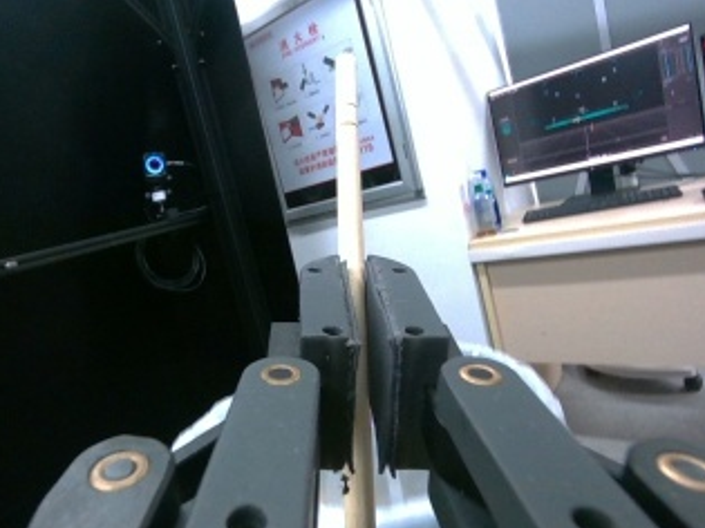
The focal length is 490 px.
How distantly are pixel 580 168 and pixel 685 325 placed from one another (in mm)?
636

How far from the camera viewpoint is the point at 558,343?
1.524 m

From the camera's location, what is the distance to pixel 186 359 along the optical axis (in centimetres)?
167.1

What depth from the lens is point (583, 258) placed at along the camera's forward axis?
55.63 inches

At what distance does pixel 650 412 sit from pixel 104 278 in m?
1.858

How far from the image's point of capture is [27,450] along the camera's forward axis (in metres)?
1.255

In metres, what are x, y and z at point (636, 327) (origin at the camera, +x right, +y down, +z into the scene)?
(0.772, 0.174, 1.389)

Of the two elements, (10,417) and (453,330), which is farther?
(453,330)

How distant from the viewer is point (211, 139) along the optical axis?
1.709m

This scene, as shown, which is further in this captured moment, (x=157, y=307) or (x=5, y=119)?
(x=157, y=307)

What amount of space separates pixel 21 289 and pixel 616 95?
187.8cm

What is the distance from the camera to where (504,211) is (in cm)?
182.7

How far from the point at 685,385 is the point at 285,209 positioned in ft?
5.257

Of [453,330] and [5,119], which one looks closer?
[5,119]

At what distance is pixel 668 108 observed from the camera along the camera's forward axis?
154.2 cm

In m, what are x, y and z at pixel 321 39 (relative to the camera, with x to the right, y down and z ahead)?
(-0.109, -0.762, 1.642)

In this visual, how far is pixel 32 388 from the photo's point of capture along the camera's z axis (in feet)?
4.160

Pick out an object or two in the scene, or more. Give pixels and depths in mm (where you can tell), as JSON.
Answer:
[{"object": "chopstick", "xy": [350, 155]}, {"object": "wall poster", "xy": [321, 99], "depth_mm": 1707}]
